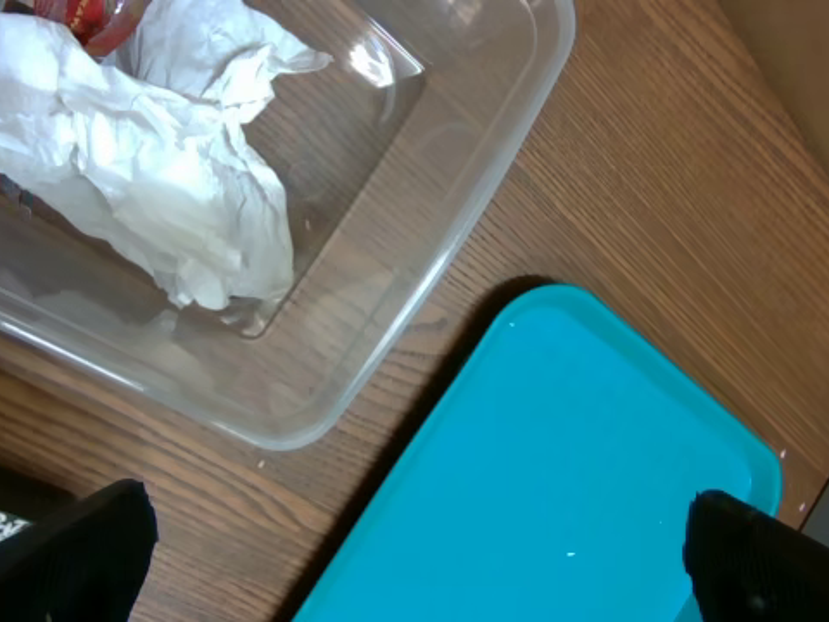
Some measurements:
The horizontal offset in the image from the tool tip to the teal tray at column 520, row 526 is 6 cm to the right.
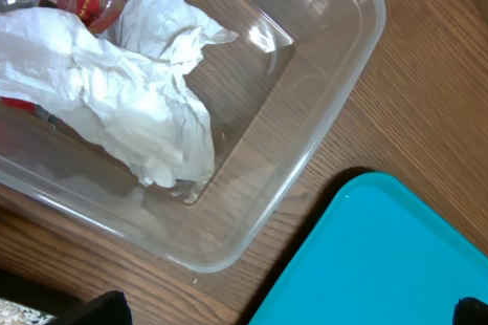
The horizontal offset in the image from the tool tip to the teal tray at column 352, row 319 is 6 cm to the right.
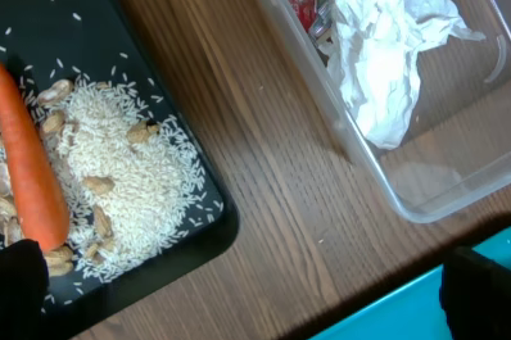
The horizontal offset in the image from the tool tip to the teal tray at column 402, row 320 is 13 cm to the right.
